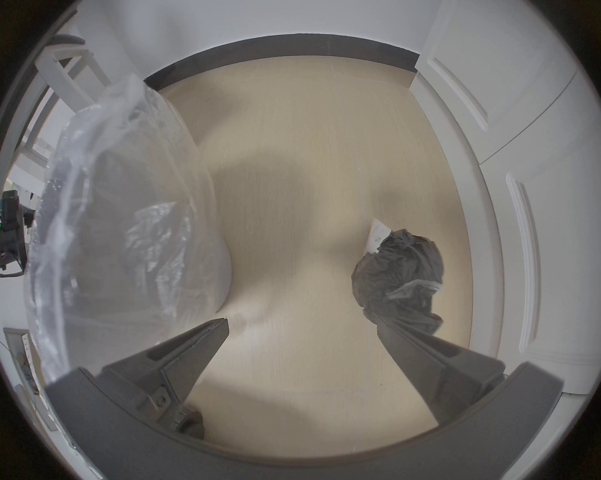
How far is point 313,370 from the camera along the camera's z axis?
0.220 m

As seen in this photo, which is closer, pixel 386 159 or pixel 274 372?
pixel 274 372

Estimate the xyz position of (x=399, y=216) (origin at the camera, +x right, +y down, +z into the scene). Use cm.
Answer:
(18.4, -4.4, 26.9)

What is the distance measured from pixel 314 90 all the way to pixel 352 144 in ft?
0.741

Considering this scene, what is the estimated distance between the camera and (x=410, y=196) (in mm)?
277

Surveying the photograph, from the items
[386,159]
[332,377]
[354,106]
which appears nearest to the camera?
[332,377]

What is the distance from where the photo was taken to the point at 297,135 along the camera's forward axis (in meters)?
0.309

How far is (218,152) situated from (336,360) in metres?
0.463

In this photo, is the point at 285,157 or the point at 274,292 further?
the point at 285,157

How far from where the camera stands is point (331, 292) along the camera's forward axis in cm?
24.6

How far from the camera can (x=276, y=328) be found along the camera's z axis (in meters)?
0.236

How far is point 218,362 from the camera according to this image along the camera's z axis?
223 mm

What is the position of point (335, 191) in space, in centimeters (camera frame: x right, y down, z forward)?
(6.3, -8.8, 28.0)

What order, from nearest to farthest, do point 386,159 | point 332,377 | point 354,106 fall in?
1. point 332,377
2. point 386,159
3. point 354,106

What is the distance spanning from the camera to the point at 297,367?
22.2cm

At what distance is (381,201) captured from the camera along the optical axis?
275 millimetres

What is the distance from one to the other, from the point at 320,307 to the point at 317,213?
153 millimetres

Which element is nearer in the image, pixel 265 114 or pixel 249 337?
pixel 249 337

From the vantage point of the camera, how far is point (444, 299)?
0.773ft

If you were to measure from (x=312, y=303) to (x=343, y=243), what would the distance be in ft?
0.358

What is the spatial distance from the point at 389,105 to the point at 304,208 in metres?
0.410

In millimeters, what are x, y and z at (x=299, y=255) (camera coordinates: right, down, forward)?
(-2, 24, 259)

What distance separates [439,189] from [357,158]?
20.2 centimetres
